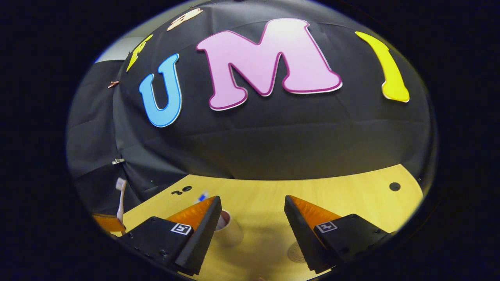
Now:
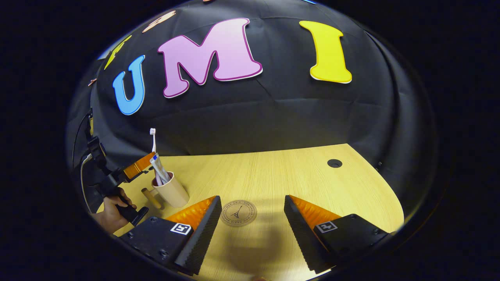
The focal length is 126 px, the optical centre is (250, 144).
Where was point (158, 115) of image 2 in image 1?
[201, 131]
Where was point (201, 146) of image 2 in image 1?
[254, 171]
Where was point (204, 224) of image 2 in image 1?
on the gripper
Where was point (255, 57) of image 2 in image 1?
[331, 66]
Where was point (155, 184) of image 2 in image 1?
hidden
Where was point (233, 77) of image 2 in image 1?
[309, 90]
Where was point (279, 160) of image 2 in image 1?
[346, 189]
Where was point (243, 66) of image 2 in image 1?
[319, 77]
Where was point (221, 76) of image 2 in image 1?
[293, 86]
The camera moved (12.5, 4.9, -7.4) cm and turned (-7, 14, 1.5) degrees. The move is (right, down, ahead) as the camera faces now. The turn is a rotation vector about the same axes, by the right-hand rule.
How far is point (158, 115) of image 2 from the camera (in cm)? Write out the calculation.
In image 1: (201, 131)
Lens distortion: too large to triangulate
Depth by eye ~ 42.6 cm
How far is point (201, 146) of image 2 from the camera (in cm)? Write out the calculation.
In image 1: (254, 171)
Lens distortion: too large to triangulate
Depth by eye ~ 54.5 cm
